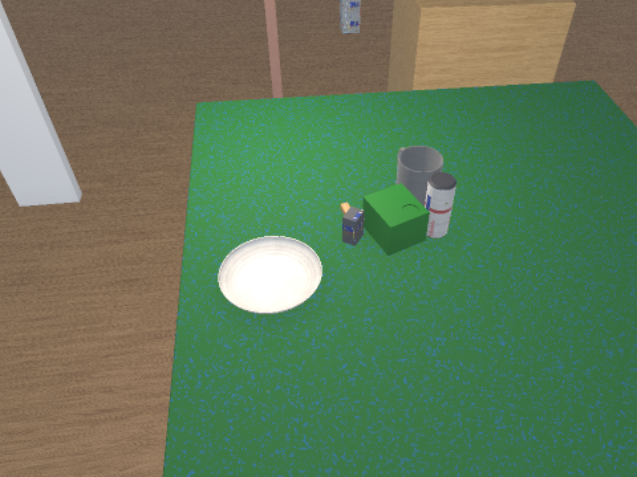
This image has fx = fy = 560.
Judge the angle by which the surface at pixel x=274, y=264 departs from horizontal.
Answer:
0 degrees
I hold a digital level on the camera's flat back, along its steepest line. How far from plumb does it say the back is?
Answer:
45 degrees
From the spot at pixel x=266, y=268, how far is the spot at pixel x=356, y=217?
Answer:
196 mm
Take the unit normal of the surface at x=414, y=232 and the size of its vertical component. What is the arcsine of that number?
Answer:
0 degrees
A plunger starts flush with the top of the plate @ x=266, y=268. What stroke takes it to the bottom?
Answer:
23 mm
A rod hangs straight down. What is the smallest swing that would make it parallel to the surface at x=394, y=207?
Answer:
89 degrees
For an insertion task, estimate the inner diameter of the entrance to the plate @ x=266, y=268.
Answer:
184 mm
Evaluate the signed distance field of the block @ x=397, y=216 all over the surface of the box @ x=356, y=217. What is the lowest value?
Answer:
12 mm
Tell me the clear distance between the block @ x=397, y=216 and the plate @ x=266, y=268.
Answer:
130 mm
